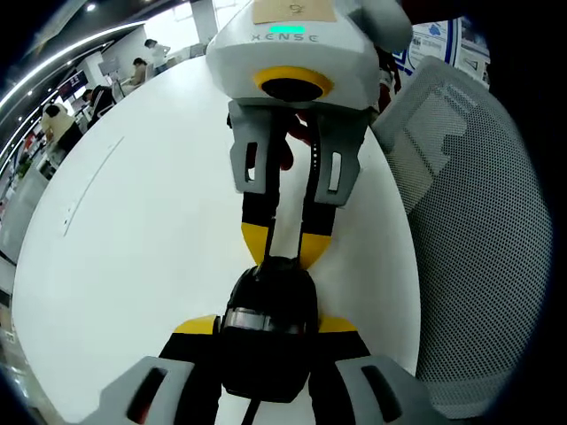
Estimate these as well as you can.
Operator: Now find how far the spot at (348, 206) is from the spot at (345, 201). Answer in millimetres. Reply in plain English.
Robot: The spot at (345, 201) and the spot at (348, 206) are 85 mm apart.
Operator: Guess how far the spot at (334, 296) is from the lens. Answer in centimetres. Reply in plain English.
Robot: The spot at (334, 296) appears at a camera distance of 15.3 cm.
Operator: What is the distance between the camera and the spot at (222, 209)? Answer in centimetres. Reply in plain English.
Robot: The camera is separated from the spot at (222, 209) by 20.4 cm.
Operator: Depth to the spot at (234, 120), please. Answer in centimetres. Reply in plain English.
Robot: Seen from the camera, the spot at (234, 120) lies at a depth of 11.5 cm.
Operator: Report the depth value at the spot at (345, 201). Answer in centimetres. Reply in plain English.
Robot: The spot at (345, 201) appears at a camera distance of 12.0 cm.
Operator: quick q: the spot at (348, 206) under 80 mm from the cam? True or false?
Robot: false
